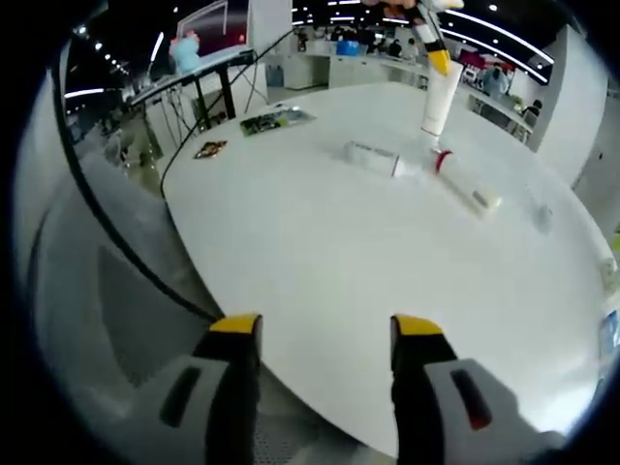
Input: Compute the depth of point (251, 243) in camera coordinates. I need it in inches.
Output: Approximately 8.2 inches.
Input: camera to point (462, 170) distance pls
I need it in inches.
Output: About 10.1 inches.
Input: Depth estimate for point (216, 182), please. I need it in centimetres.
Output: 27.6 centimetres, roughly.
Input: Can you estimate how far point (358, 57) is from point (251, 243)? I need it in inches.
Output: It's about 122.5 inches.
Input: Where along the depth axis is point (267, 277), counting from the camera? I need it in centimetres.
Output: Around 18.5 centimetres.
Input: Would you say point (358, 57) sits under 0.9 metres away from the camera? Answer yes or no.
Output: no
